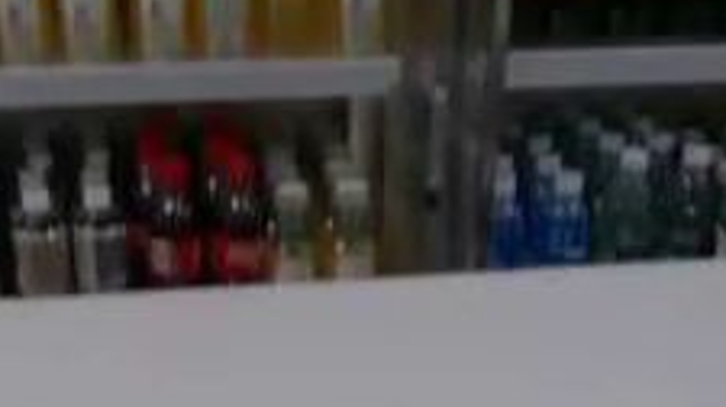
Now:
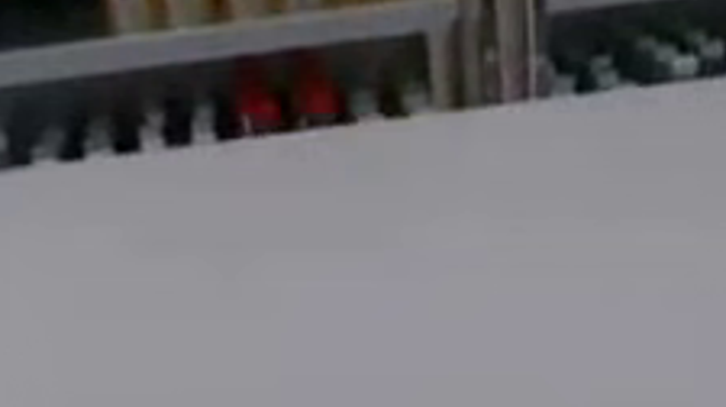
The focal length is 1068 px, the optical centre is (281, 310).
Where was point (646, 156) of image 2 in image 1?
out of view
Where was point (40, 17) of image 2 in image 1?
out of view
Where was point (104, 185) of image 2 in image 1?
out of view
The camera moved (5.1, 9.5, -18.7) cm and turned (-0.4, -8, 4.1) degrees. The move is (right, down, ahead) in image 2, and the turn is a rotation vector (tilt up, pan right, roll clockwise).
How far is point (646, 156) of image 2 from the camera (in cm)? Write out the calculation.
In image 1: out of view, so can't triangulate
Depth by eye ≈ 56.6 cm
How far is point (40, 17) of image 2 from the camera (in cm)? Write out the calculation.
In image 1: out of view, so can't triangulate
Depth by eye ≈ 132.6 cm
